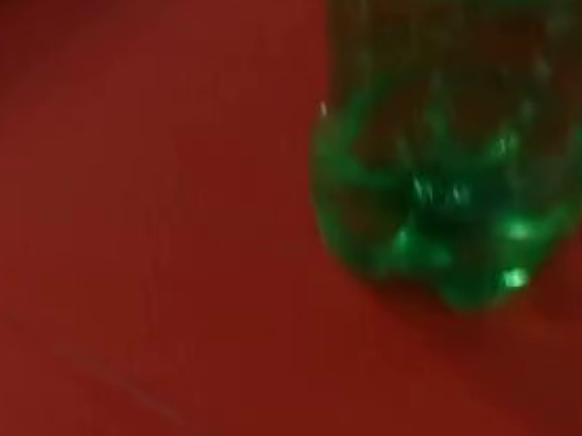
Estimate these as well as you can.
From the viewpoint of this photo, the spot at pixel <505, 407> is 269 mm away.
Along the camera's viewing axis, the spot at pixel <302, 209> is 303 mm out.
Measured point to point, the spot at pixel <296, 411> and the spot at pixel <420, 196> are 52 mm apart.
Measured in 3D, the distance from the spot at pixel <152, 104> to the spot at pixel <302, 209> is 51 mm.
